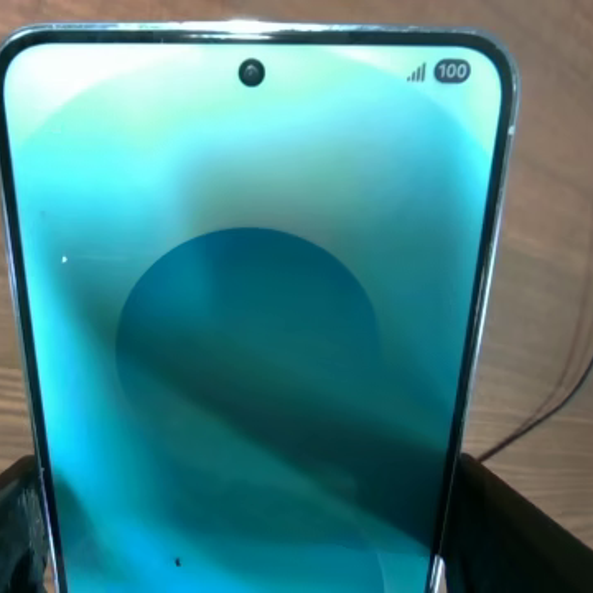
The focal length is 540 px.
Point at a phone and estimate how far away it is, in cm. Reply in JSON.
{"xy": [251, 165], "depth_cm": 7.6}
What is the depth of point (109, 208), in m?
0.077
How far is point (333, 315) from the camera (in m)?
0.083
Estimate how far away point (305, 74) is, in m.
0.072
